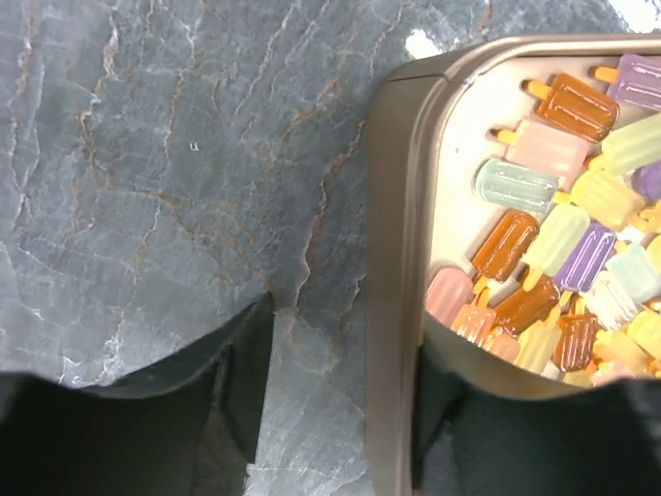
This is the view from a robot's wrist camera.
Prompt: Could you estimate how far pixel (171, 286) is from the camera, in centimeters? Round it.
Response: About 15 cm.

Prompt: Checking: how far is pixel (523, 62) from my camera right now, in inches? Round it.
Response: Maybe 5 in.

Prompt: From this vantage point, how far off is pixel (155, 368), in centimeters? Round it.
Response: Pixel (155, 368) sits about 8 cm away.

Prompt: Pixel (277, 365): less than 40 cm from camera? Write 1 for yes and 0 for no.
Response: 1

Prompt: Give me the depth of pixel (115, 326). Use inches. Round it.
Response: The depth is 6 in.

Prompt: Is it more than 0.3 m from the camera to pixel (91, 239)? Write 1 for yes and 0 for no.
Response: 0

